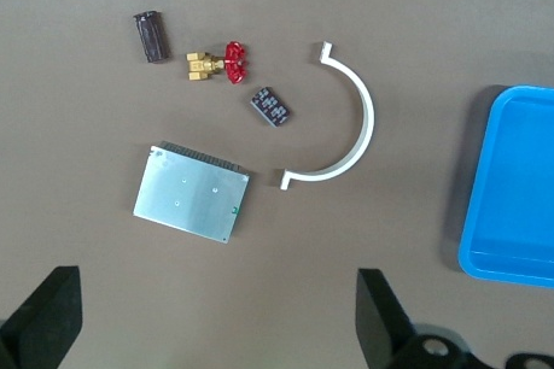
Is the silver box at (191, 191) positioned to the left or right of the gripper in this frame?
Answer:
Left.
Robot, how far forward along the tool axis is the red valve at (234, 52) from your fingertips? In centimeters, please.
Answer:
41.6cm.
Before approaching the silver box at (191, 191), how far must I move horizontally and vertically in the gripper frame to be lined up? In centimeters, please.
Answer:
Left 6.3cm and down 7.1cm.
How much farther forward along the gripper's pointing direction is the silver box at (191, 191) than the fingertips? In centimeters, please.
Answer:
43.3cm.
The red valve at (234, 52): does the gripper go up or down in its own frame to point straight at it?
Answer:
Up.
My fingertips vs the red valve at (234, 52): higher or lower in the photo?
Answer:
Lower.
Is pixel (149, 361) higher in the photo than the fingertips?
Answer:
No.
